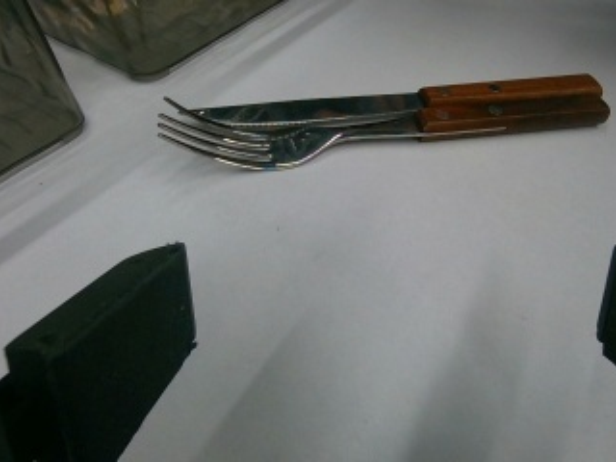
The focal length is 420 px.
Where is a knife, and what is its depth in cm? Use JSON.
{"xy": [335, 104], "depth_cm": 18.8}
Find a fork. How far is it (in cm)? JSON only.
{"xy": [239, 145], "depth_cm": 17.0}
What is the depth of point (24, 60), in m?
0.14
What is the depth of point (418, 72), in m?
0.22
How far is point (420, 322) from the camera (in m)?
0.14
